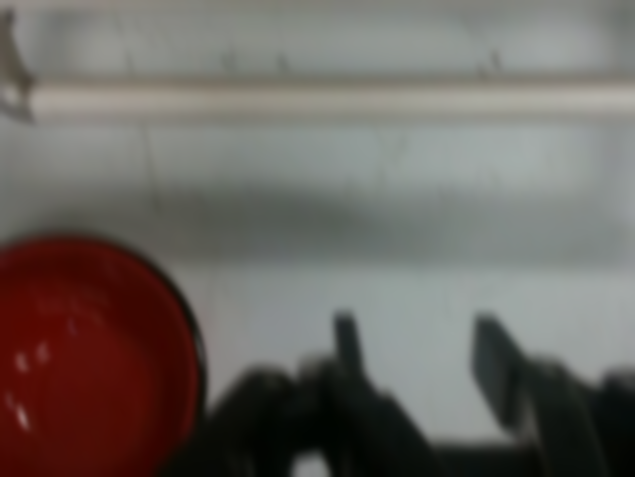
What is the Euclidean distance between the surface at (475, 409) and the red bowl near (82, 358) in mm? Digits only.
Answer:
214
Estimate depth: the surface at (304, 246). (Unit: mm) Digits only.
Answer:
344
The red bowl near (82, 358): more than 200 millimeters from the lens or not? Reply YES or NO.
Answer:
YES
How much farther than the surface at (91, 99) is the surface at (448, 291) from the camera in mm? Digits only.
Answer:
103
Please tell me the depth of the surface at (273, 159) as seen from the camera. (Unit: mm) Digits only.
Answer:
352
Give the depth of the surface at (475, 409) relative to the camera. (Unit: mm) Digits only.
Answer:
325
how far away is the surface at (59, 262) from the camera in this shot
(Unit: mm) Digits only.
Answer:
308
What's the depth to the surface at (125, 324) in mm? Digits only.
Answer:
327
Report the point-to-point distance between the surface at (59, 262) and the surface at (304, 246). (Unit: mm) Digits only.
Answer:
128
